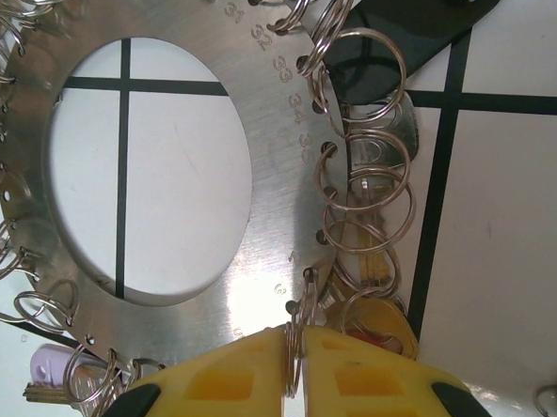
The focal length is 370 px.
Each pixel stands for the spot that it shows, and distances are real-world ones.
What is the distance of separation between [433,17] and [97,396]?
16.7cm

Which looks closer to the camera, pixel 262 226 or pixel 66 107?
pixel 262 226

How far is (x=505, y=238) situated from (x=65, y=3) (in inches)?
5.99

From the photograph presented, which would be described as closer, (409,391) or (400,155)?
(409,391)

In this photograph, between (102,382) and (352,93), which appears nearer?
(352,93)

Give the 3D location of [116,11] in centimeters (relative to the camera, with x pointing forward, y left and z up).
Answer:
(11.9, 5.2, 6.3)

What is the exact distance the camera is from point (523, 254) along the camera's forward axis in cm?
8.6

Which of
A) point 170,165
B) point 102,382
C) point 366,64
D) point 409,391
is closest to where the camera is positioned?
point 409,391

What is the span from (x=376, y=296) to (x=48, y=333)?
13.5cm

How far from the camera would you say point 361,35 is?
0.301 ft

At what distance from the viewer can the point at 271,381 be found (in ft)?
0.211

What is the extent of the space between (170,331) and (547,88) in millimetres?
125

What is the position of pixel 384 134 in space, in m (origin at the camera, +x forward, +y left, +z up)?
(0.094, -0.027, 0.019)

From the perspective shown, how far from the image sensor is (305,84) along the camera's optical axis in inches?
3.92

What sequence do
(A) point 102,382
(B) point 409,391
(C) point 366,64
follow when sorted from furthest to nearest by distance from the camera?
(A) point 102,382 → (C) point 366,64 → (B) point 409,391

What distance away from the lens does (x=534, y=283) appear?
0.085m

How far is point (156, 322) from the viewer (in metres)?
0.127

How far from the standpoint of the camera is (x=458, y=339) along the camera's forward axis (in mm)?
93

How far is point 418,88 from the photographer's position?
0.295 feet

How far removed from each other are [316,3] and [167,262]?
9.1 centimetres

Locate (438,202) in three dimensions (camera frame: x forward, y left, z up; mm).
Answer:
(91, -40, 2)

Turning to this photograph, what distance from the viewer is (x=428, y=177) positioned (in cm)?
9.1

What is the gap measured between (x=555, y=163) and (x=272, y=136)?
69 millimetres
